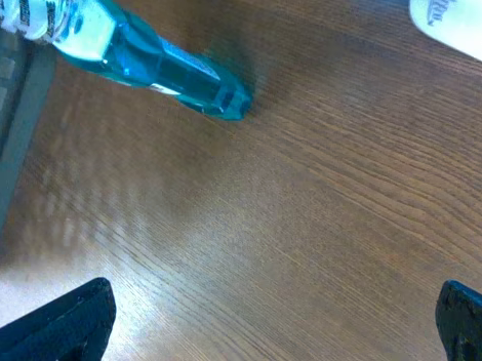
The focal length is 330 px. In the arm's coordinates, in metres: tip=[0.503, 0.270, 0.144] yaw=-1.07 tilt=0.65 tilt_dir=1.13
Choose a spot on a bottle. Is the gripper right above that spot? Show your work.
Bottle: at (105, 39)
Spot straight below the gripper: (363, 240)
Offset right in the image ~ -0.097 m
Offset up in the image ~ 0.104 m
Image right, in the arm's axes = (cos(yaw), sin(yaw)) = (cos(-1.07), sin(-1.07)) = (0.480, -0.877)
Image up, in the arm's axes = (-sin(yaw), cos(yaw)) = (0.877, 0.480)
Move = offset right * image right + offset up * image up = -0.097 * (0.480, -0.877) + 0.104 * (0.877, 0.480) = (0.045, 0.135) m
New position = tip + move = (0.503, 0.270) + (0.045, 0.135) = (0.548, 0.405) m
Length of the move = sqrt(0.045**2 + 0.135**2) = 0.142 m
Lined up (within 0.02 m)? 0.142 >= 0.02, so no
